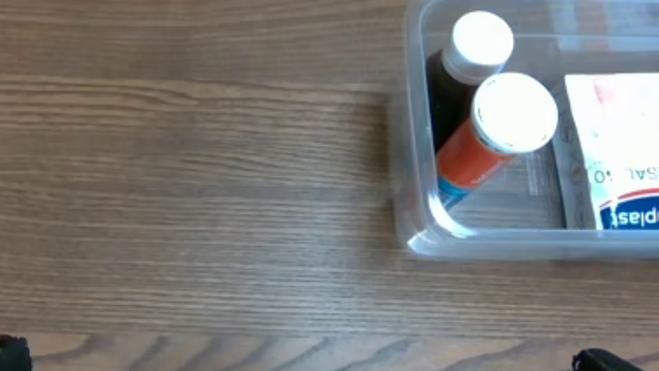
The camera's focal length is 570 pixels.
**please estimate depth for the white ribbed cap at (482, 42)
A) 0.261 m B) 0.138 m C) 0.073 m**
A)

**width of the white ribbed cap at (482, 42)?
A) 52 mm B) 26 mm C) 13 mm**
B)

